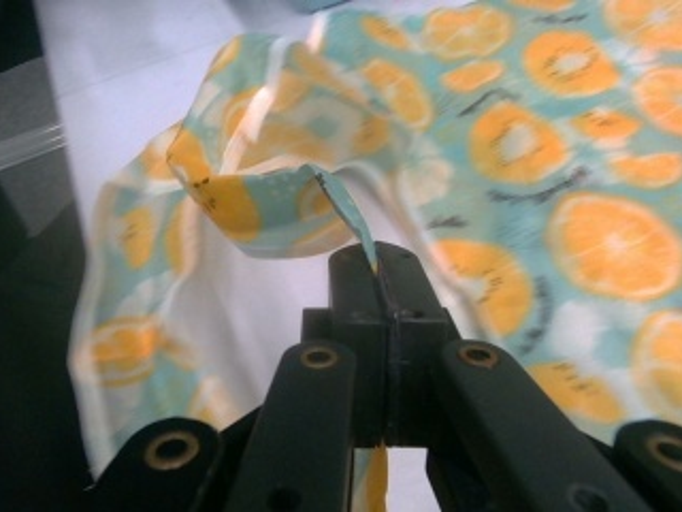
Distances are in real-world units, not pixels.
The distance separating the point at column 506, row 163 and the point at column 67, row 103 is roughly 24.0 cm.
The camera depth at the point at column 307, row 280 is 19.2 cm.
From the lens, the point at column 602, row 165 is about 21.1 cm away.
Out of the point at column 290, row 30 and the point at column 548, row 80, closest to the camera is the point at column 548, row 80.
